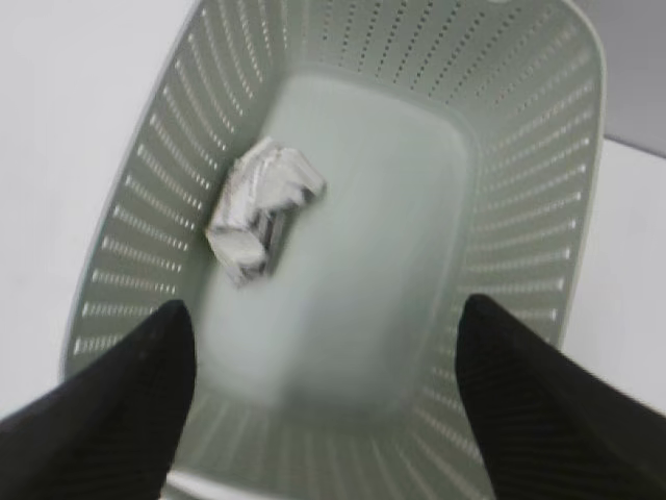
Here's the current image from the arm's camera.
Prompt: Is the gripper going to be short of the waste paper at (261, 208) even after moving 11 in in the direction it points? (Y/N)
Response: N

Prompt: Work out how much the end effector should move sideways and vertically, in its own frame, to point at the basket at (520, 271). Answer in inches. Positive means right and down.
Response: 3.0, 0.9

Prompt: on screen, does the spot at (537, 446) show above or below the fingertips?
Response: below

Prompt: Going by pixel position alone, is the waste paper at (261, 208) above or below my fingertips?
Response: above

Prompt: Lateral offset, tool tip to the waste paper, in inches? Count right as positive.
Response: -1.2

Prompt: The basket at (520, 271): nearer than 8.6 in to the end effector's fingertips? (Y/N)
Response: Y

